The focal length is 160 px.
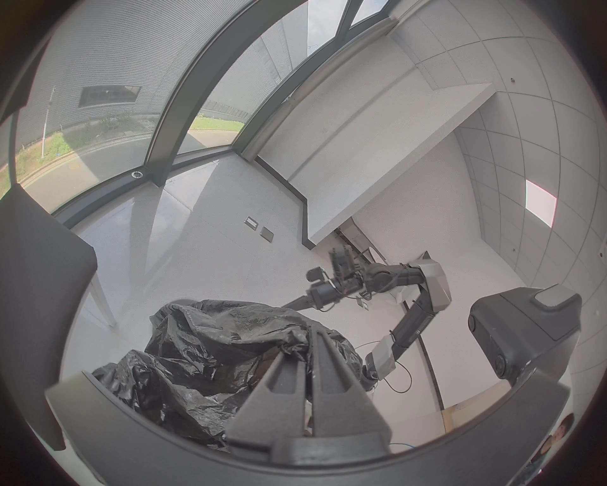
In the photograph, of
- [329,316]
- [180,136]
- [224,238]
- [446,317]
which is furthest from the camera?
[446,317]

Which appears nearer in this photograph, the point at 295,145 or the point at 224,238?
the point at 224,238

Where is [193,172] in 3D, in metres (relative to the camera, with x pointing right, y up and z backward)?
(-0.903, 0.595, -1.133)

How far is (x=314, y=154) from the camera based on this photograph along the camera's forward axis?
7.509 ft

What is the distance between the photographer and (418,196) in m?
2.510

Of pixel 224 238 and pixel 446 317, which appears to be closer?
pixel 224 238

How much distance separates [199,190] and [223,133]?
883 millimetres

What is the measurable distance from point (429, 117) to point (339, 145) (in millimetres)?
1284

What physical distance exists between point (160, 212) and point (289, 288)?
3.218 feet

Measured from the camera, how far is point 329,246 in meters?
2.352

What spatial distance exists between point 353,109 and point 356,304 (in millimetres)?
2662

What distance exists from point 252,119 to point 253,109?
0.542ft

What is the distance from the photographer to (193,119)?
0.636 meters

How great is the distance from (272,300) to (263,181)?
1.626 metres

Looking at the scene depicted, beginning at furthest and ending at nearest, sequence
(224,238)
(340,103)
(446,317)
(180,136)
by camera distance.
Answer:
(446,317) > (340,103) > (224,238) > (180,136)

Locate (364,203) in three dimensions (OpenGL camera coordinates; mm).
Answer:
(599, 396, -1505)

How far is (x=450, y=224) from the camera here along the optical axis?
2753mm

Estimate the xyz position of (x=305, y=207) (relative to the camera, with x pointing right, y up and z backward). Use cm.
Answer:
(4.5, 56.3, -245.8)

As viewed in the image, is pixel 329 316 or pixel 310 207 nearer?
pixel 329 316

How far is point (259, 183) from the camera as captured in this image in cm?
194.6

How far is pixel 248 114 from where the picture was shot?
1.580 metres

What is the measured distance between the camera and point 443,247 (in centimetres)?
307.2

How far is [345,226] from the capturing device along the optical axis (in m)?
2.739
